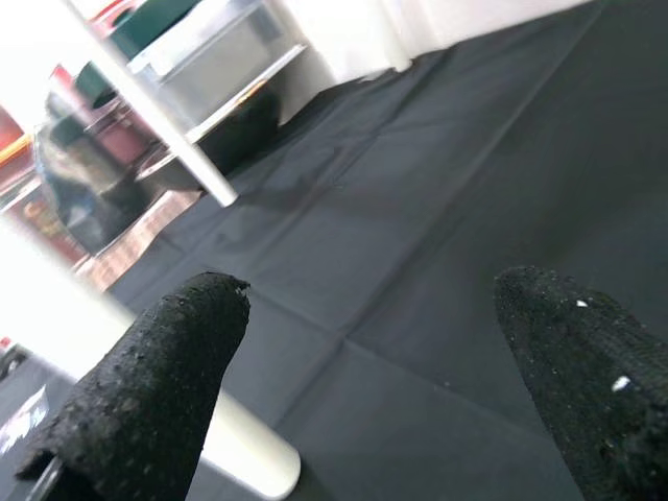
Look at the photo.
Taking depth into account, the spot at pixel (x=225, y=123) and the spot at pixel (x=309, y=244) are forty-two centimetres apart.
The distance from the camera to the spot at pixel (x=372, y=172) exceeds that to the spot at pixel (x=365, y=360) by nineteen centimetres.
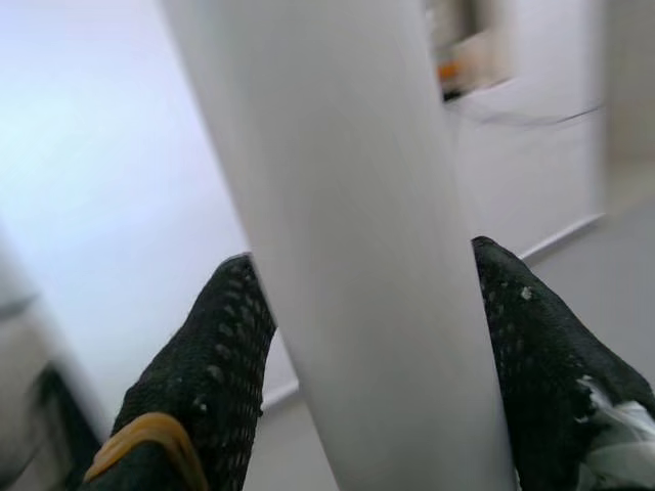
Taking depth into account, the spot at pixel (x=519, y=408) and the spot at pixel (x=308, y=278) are four centimetres apart.
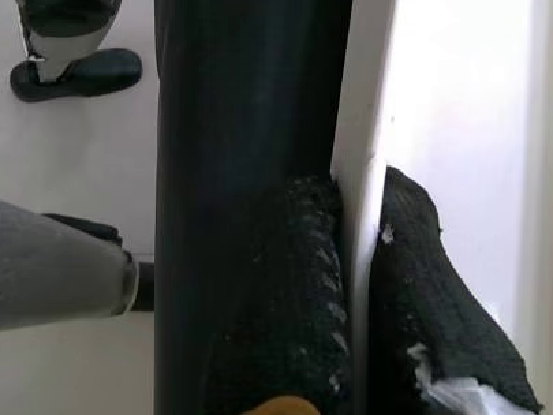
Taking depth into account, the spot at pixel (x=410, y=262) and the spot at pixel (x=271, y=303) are two centimetres apart.
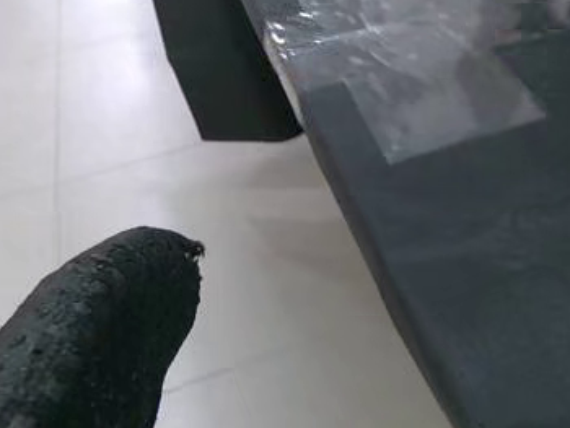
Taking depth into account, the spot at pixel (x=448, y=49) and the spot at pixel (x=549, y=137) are six centimetres apart.
